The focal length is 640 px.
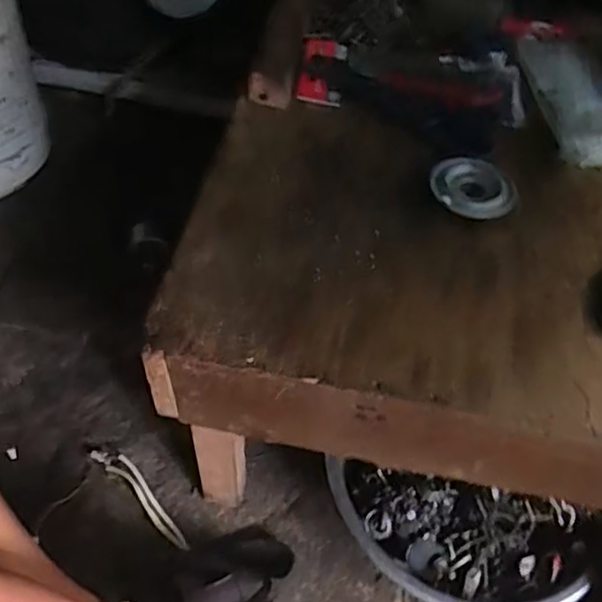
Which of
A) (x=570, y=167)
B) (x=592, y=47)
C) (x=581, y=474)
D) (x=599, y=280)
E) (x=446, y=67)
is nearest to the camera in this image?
(x=581, y=474)

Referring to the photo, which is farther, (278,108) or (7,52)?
(7,52)

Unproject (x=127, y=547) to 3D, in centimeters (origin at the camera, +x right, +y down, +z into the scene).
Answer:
(-18.4, 26.1, 67.4)

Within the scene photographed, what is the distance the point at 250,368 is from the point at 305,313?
60 millimetres

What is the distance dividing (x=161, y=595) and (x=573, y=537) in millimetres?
403

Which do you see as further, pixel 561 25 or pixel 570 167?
pixel 561 25

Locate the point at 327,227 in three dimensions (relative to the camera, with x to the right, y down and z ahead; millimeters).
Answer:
(22, -61, 531)

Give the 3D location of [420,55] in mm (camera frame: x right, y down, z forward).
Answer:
(127, -261, 679)

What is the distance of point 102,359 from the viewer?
0.810 m

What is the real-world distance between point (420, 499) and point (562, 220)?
0.301 m

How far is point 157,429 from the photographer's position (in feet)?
2.509

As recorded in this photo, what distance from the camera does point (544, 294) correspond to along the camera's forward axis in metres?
0.506

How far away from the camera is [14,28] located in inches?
32.07

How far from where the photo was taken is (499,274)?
1.693 ft

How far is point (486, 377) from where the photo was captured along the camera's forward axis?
0.454 metres

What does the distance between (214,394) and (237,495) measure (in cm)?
25.5

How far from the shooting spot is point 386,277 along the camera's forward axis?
0.508m

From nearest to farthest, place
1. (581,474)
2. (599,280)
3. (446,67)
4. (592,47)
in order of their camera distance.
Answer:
1. (581,474)
2. (599,280)
3. (446,67)
4. (592,47)

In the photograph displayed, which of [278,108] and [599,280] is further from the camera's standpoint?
[278,108]

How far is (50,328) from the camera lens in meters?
0.824

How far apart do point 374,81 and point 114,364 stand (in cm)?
46.1

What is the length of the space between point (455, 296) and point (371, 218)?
0.100 meters

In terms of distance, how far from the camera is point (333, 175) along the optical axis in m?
0.581
